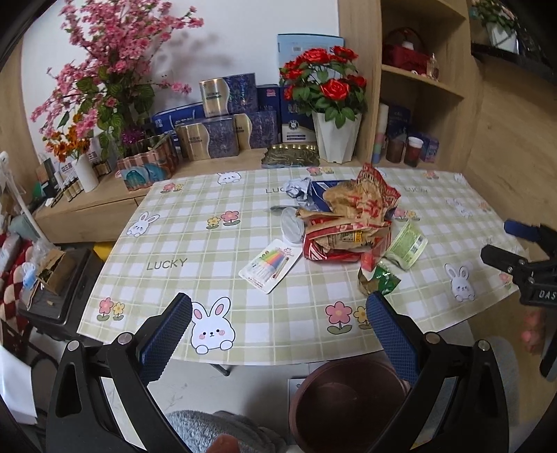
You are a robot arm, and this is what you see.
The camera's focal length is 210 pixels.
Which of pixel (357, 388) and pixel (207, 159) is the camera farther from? It's pixel (207, 159).
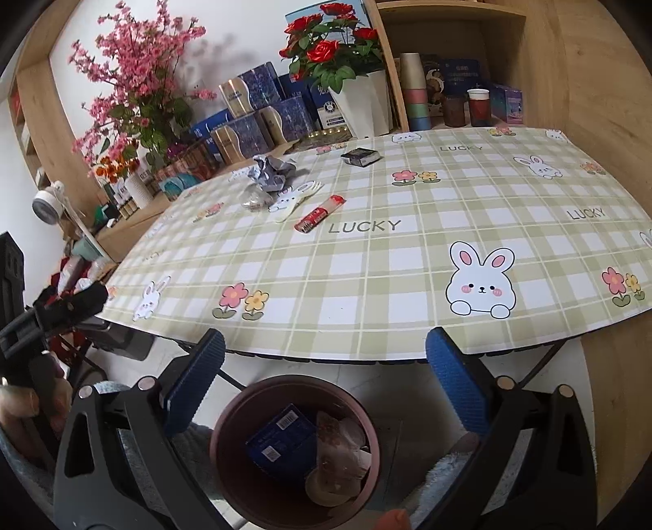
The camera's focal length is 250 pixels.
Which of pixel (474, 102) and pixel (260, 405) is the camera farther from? It's pixel (474, 102).
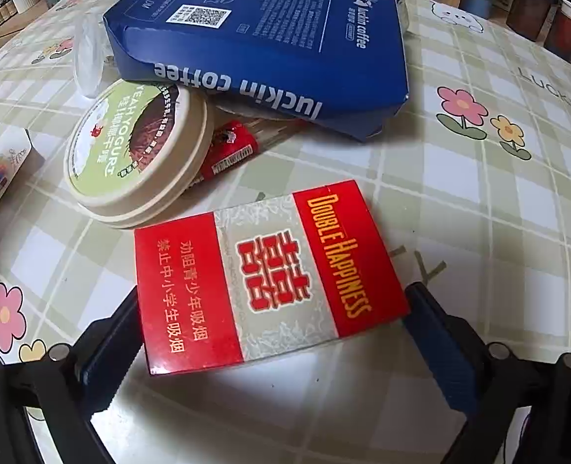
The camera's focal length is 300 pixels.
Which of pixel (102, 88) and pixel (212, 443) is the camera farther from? It's pixel (102, 88).
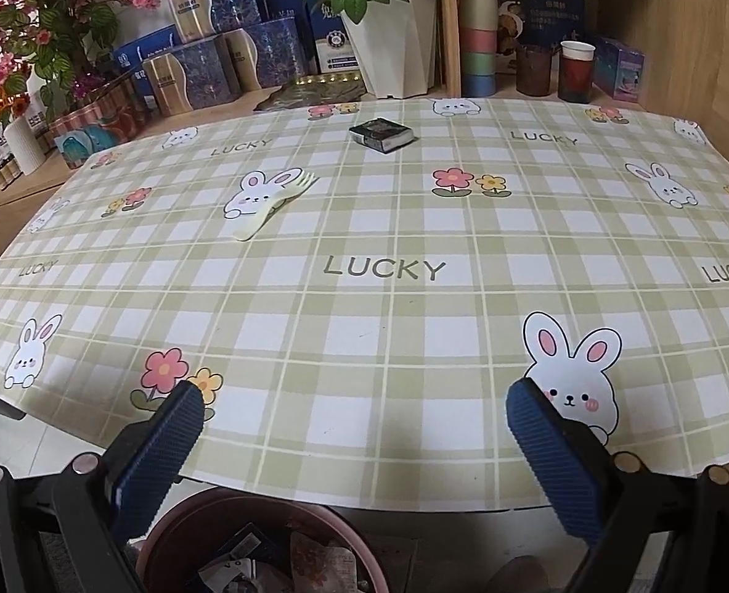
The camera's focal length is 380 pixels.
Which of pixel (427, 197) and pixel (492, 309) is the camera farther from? It's pixel (427, 197).
